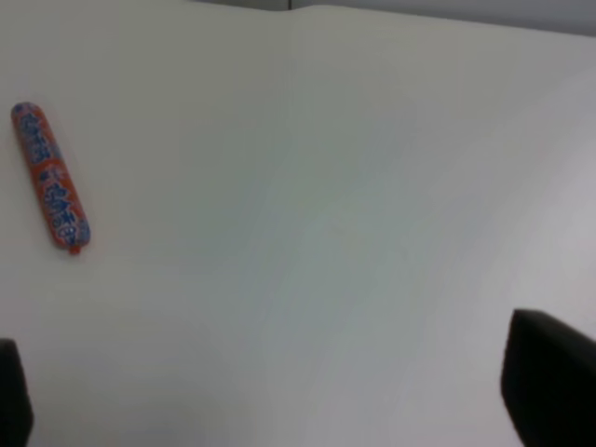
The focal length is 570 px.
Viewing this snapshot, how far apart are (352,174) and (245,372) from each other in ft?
0.632

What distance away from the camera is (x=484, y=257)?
440 millimetres

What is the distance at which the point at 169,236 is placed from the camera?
1.457 feet

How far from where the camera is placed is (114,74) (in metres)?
0.546

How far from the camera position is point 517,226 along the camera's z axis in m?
0.457

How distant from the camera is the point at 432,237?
0.449 meters

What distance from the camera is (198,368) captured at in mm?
385

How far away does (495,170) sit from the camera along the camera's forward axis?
0.490m

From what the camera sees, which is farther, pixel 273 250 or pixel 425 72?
pixel 425 72

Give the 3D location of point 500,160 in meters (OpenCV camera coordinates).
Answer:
(0.171, -0.065, 0.498)

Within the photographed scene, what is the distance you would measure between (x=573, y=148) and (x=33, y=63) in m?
0.505

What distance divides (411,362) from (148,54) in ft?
1.273

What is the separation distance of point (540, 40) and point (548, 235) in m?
0.261

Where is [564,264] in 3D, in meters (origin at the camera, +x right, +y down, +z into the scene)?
(0.198, 0.022, 0.437)

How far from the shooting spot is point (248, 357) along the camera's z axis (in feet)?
1.279

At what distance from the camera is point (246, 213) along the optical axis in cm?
45.8

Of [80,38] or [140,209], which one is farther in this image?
[80,38]

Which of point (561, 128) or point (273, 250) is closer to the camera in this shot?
point (273, 250)

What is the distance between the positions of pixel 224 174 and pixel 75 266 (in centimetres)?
13.8

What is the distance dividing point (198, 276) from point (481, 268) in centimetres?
21.3

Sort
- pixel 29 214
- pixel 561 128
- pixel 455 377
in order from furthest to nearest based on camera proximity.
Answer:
pixel 561 128 → pixel 29 214 → pixel 455 377

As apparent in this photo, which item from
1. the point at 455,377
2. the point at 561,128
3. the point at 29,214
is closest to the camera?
the point at 455,377

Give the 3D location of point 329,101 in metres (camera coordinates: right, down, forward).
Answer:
(0.024, -0.125, 0.535)
